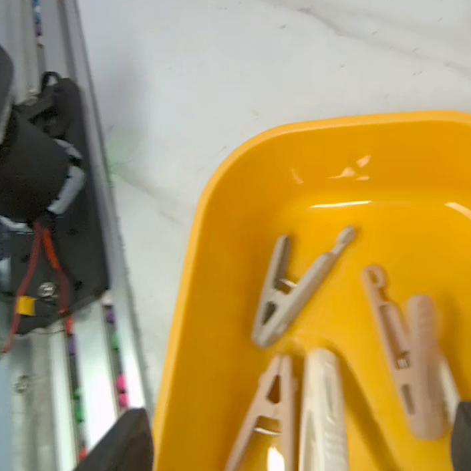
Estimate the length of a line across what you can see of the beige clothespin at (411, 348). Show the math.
Physical size ≈ 2.5 cm
Endpoints: (386, 357), (436, 341)
Size in the image = √((436 - 386)² + (357 - 341)²) = 52 px
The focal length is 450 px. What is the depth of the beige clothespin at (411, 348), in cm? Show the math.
Depth = focal length × physical size / size in the image = 450 × 2.5 / 52 = 21.6 cm
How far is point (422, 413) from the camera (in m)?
0.202
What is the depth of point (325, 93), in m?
0.319
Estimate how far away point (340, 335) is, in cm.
24.1
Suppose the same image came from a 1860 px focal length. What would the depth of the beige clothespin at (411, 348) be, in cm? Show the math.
Depth = focal length × physical size / size in the image = 1860 × 2.5 / 52 = 89.4 cm
